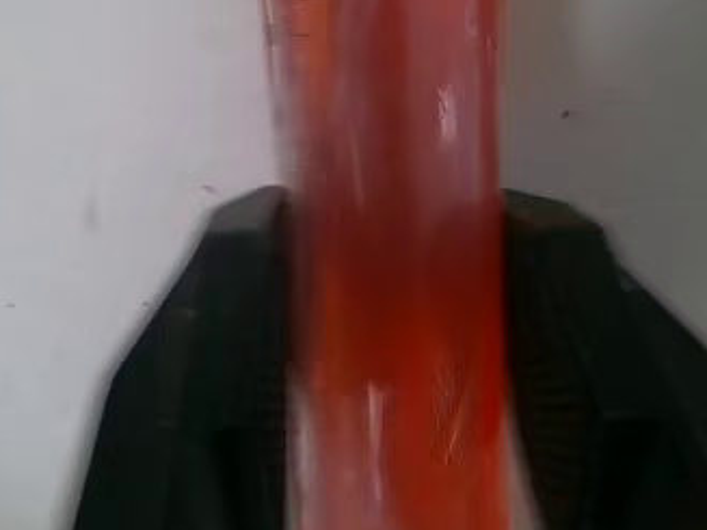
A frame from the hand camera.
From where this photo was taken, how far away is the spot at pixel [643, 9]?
4.1 in
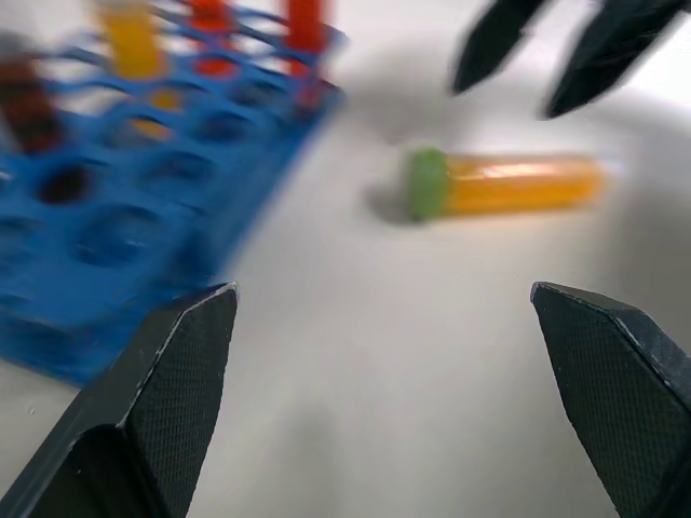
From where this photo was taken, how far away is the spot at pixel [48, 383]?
5.8 in
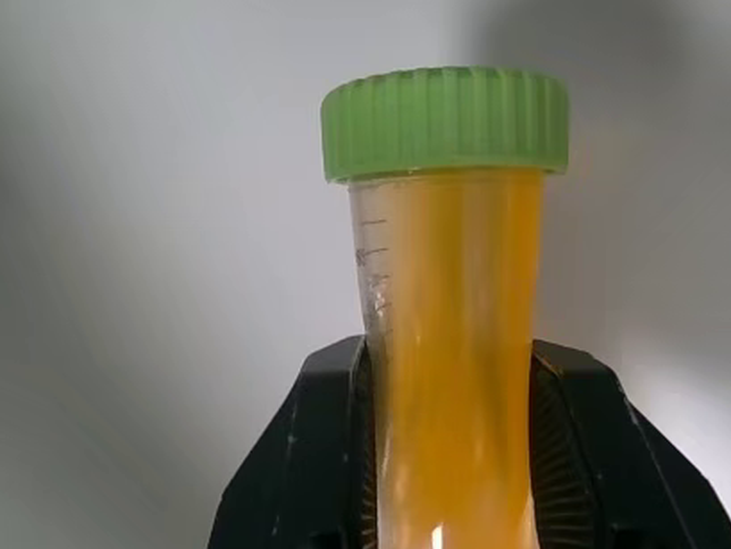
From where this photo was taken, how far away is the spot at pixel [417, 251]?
3.4 in
